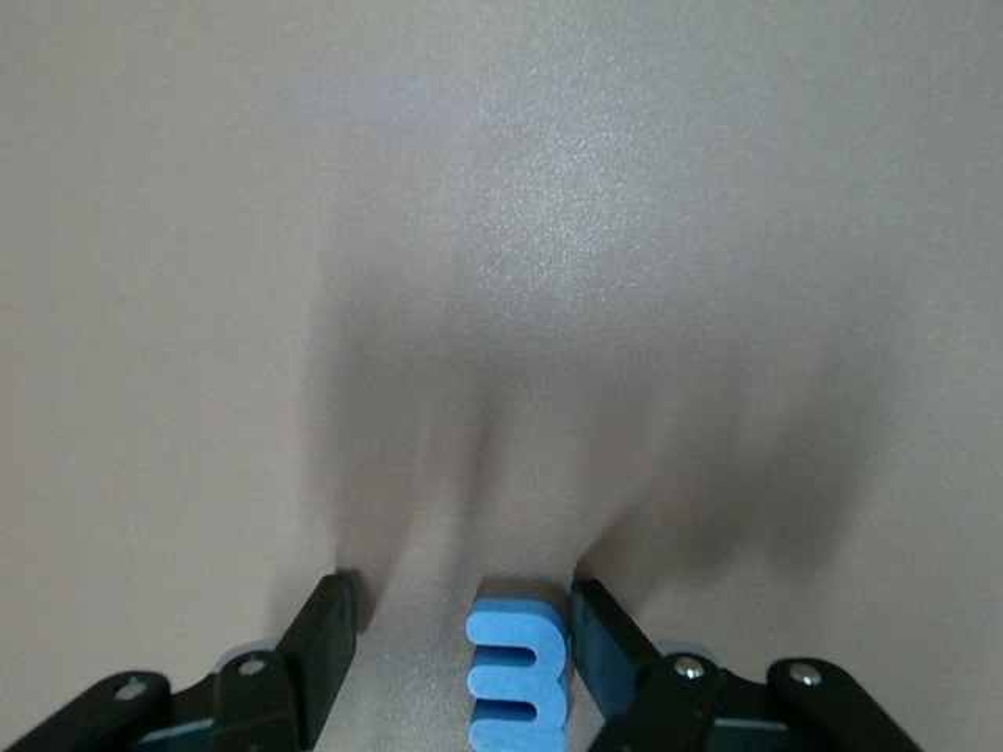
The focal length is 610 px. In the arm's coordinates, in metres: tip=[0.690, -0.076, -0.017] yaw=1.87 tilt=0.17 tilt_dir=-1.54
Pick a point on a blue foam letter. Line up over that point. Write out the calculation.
Blue foam letter: at (517, 685)
Spot straight below the gripper: (464, 599)
Error right in the picture ≈ 0.016 m
Error up in the picture ≈ -0.011 m
Picture right, in the arm's axes = (cos(yaw), sin(yaw)) = (cos(1.87), sin(1.87)) = (-0.295, 0.956)
Picture up, in the arm's axes = (-sin(yaw), cos(yaw)) = (-0.956, -0.295)
Move = error right × picture right + error up × picture up = 0.016 × (-0.295, 0.956) + (-0.011) × (-0.956, -0.295) = (0.006, 0.019) m
Goal = tip + move = (0.690, -0.076) + (0.006, 0.019) = (0.696, -0.057) m
Length of the move = √(0.006² + 0.019²) = 0.01992 m
Lined up to begin with (within 0.02 m)? 0.01992 < 0.02, so yes
